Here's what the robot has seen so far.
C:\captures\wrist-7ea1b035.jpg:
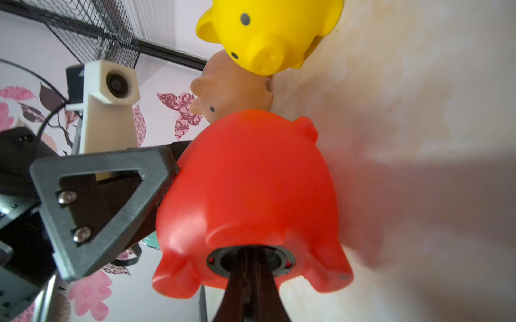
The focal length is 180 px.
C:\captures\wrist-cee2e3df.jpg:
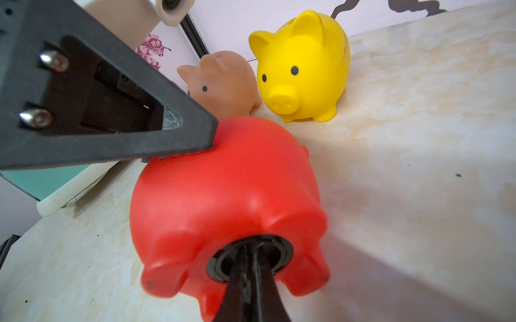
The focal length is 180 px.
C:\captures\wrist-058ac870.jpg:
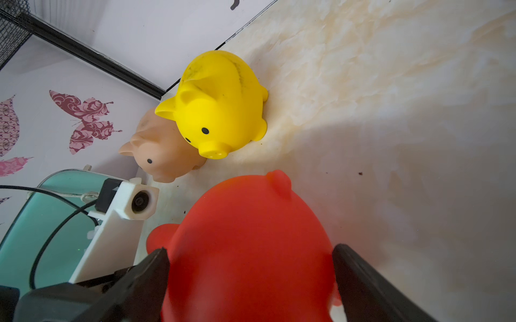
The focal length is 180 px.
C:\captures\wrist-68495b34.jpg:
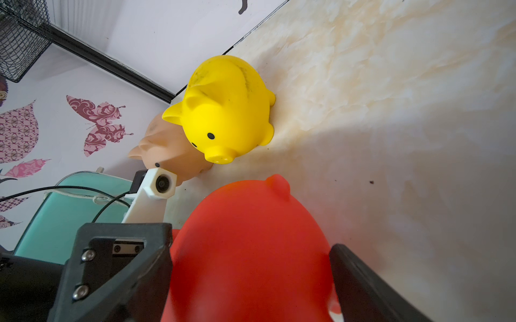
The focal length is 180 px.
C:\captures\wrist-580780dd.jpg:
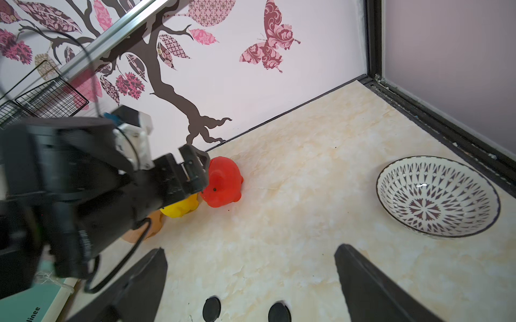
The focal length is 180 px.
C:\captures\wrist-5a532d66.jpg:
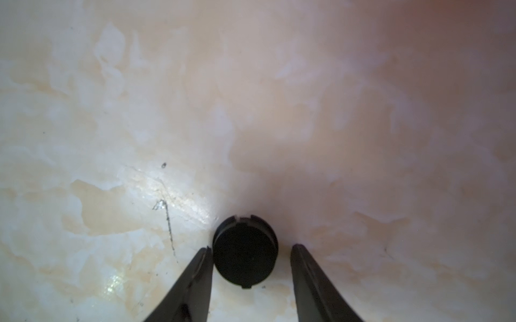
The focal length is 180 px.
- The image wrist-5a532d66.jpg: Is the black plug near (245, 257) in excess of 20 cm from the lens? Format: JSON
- {"result": false}
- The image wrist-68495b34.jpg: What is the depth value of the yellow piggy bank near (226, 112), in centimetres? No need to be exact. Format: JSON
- {"result_cm": 18}
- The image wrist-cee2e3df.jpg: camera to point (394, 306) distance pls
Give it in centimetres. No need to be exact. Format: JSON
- {"result_cm": 10}
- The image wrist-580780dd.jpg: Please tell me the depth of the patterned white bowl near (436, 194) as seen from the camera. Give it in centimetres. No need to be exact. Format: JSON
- {"result_cm": 27}
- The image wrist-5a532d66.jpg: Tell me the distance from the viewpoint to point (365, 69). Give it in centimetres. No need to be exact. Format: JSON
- {"result_cm": 9}
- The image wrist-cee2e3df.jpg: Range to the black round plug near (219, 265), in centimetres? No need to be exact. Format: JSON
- {"result_cm": 9}
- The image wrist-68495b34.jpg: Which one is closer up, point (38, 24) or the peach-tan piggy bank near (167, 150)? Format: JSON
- {"result": "peach-tan piggy bank near (167, 150)"}
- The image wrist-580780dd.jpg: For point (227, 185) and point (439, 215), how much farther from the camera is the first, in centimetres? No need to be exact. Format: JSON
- {"result_cm": 17}
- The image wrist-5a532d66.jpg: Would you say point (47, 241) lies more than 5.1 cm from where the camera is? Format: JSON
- {"result": true}
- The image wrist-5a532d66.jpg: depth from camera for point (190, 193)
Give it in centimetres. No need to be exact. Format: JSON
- {"result_cm": 10}
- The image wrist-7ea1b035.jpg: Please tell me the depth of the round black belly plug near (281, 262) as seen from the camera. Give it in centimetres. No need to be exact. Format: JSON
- {"result_cm": 9}
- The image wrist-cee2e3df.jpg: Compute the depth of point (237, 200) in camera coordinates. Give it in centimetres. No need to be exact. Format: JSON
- {"result_cm": 8}
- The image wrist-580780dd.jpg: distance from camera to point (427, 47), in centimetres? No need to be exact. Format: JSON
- {"result_cm": 38}
